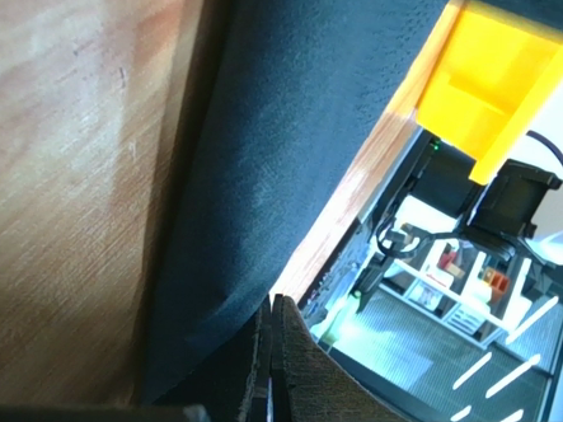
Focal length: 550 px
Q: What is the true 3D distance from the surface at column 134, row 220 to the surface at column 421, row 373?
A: 413.9cm
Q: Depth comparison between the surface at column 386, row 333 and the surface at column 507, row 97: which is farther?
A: the surface at column 386, row 333
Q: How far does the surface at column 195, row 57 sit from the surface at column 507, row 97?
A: 28.1cm
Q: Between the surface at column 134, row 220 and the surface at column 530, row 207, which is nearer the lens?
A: the surface at column 134, row 220
